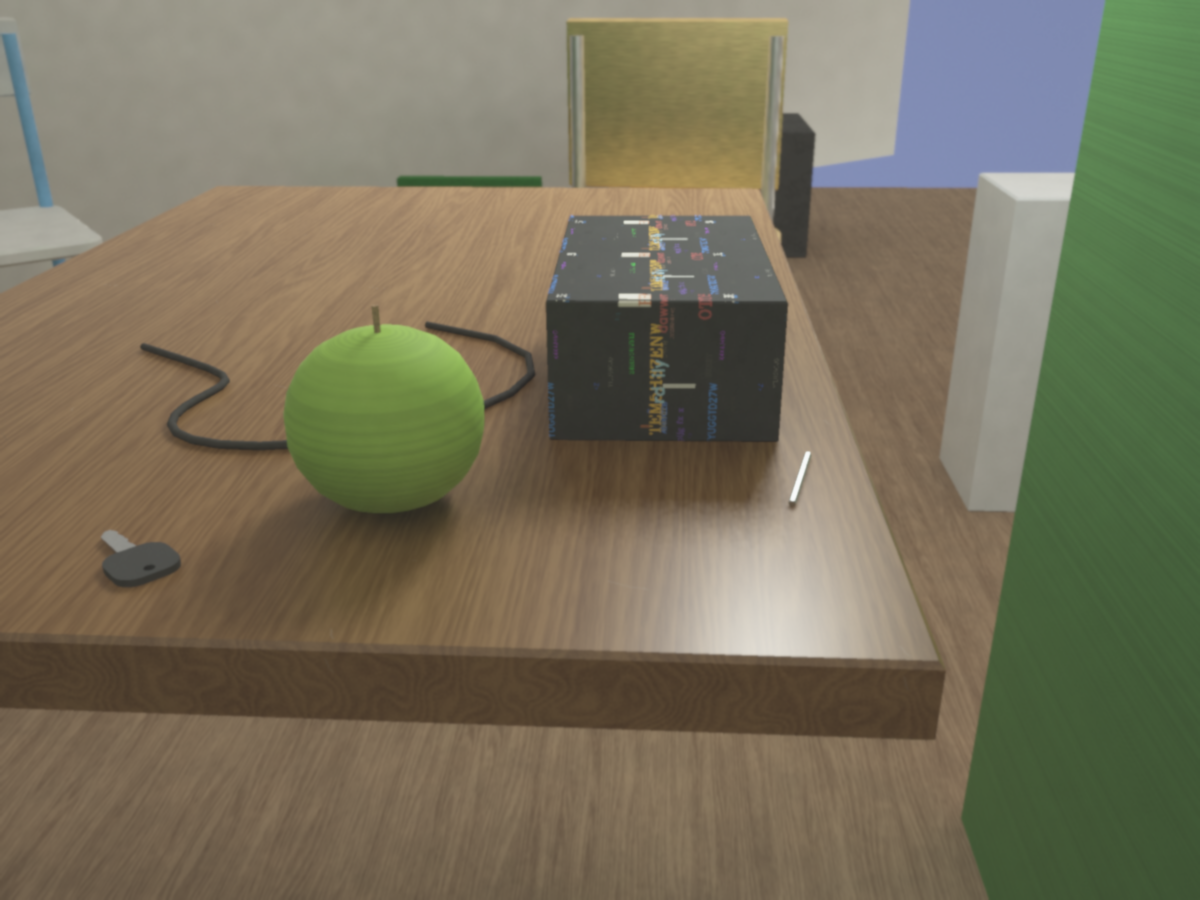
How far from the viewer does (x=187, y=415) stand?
49.7 centimetres

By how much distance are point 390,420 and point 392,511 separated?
0.136 ft

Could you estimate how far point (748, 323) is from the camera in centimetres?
44.2

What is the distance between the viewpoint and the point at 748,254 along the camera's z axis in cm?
50.9

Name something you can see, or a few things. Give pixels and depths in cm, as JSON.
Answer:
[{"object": "key", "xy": [137, 561], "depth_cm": 37.0}]

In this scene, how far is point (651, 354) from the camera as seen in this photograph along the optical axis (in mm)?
449

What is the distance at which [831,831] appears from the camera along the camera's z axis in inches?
50.15

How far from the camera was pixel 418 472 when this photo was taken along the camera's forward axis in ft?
1.237

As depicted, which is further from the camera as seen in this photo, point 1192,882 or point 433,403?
point 1192,882

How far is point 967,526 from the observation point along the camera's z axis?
1.957 meters

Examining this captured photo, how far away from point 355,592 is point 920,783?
116.6 centimetres

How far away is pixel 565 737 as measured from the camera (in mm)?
1431

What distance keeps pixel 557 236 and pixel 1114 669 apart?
0.569 meters

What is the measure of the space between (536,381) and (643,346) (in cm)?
10.0

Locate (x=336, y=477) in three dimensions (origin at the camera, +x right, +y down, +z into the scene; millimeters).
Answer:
(-93, 10, 376)

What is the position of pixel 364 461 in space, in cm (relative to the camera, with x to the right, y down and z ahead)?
(-8.2, 0.4, 37.0)

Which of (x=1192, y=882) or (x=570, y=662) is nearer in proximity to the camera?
(x=570, y=662)
